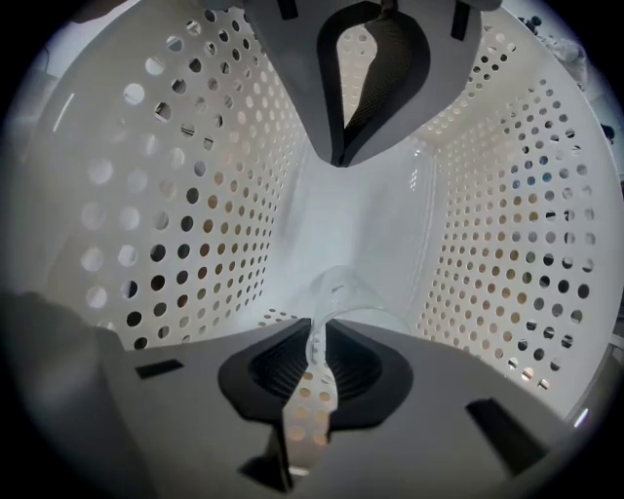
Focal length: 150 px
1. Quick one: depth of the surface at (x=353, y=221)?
~21.9 cm.
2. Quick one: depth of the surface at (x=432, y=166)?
~19.7 cm.
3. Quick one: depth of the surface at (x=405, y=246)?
~21.9 cm.
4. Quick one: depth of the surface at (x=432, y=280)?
~19.6 cm.
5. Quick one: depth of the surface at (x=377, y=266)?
~22.5 cm.
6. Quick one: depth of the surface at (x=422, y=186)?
~20.8 cm.
